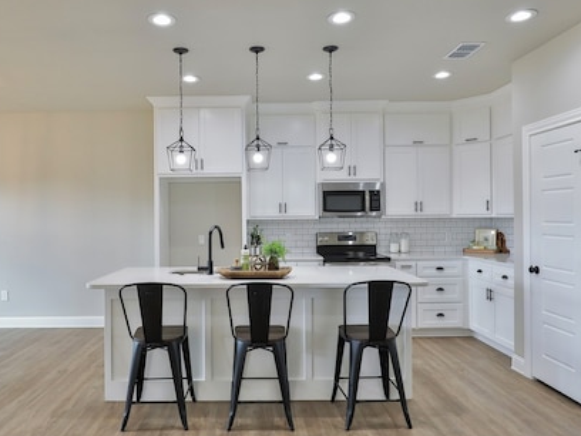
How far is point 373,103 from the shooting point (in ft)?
18.8

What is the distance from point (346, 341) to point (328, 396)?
0.64 meters

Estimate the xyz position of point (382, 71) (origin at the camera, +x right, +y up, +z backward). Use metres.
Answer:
(0.88, 1.41, -4.52)

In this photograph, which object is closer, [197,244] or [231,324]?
[231,324]

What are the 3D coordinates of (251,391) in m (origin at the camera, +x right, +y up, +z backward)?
(-0.30, -1.31, -3.50)

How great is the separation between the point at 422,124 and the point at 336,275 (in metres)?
3.11

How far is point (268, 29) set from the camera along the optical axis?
334 cm

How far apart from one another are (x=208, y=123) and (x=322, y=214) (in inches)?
70.4

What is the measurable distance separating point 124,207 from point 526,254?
4533mm

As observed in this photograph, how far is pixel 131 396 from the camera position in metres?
3.04

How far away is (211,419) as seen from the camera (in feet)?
10.5

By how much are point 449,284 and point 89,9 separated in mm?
4687

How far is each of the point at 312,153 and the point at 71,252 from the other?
3366 millimetres

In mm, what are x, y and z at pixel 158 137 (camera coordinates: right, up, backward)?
(-1543, 941, -5256)

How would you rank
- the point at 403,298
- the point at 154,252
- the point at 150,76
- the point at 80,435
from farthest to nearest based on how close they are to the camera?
the point at 154,252, the point at 150,76, the point at 403,298, the point at 80,435

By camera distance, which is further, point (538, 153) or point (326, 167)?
point (326, 167)

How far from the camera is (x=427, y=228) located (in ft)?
20.2

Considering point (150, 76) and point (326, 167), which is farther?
point (326, 167)

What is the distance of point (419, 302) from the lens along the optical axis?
5547mm

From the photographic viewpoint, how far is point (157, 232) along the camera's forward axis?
529 centimetres

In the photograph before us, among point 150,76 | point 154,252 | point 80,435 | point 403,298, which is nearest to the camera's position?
point 80,435

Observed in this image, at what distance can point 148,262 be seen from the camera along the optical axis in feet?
19.3

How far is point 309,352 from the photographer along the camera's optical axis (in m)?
3.55
